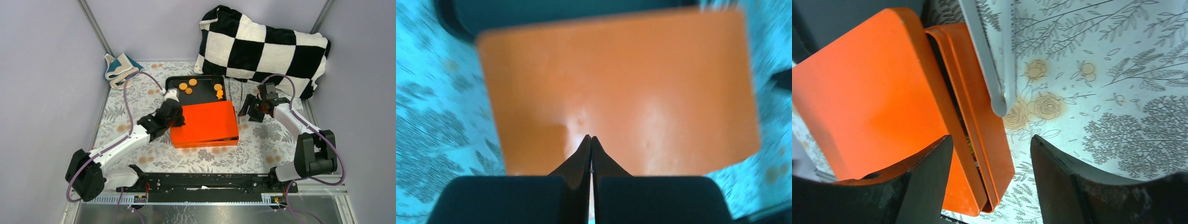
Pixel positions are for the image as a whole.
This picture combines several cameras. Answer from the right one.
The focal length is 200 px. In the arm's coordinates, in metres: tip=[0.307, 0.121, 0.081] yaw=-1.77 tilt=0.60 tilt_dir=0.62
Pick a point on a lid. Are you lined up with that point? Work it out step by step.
Lid: at (871, 93)
Going straight down, the gripper lands at: (1025, 100)
Offset right in the picture ≈ -0.130 m
Offset up in the picture ≈ 0.013 m
Picture right, in the arm's axes = (cos(yaw), sin(yaw)) = (cos(-1.77), sin(-1.77)) = (-0.198, -0.980)
Picture up, in the arm's axes = (-sin(yaw), cos(yaw)) = (0.980, -0.198)
Move = offset right × picture right + offset up × picture up = -0.130 × (-0.198, -0.980) + 0.013 × (0.980, -0.198) = (0.038, 0.125) m
Target = tip + move = (0.307, 0.121) + (0.038, 0.125) = (0.345, 0.246) m
Length of the move = √(0.038² + 0.125²) = 0.131 m
Lined up (within 0.02 m)? 0.131 ≥ 0.02, so no
